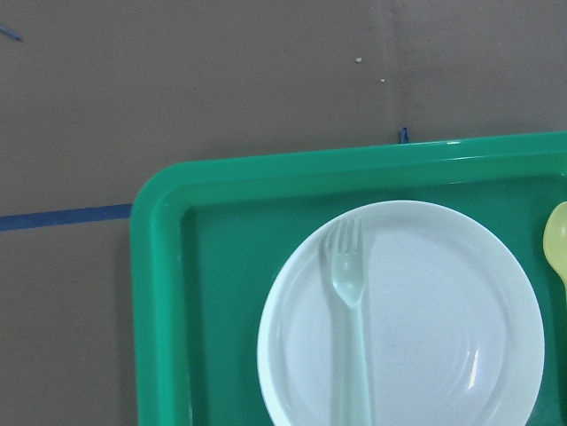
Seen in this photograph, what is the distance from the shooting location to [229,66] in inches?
11.57

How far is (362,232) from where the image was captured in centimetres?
27.8

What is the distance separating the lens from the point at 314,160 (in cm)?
25.8

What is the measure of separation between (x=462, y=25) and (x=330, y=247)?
0.642 feet

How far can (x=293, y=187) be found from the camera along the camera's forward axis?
0.274 m

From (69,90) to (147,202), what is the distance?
11.0cm

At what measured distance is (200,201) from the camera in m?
0.276

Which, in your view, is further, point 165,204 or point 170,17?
point 170,17

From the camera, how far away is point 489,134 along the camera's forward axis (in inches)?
11.90

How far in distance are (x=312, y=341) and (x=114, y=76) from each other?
0.747ft

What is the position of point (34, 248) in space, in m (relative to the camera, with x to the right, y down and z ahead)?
(-0.168, 0.022, 0.276)

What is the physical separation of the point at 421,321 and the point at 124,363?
0.660 ft

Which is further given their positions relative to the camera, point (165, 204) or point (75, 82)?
point (75, 82)

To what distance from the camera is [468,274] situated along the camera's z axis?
284 millimetres

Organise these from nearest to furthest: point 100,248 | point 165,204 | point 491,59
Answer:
point 165,204, point 100,248, point 491,59

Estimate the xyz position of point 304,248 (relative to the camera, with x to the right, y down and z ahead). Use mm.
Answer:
(13, 22, 262)

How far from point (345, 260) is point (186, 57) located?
0.595 feet

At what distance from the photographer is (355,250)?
27.7cm

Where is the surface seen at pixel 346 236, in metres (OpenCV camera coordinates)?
(0.042, 0.014, 0.274)

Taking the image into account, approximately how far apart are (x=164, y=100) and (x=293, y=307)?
169 mm

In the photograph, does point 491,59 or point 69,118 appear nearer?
point 69,118

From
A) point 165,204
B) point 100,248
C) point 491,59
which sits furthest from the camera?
point 491,59

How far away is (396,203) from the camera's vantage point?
0.889ft
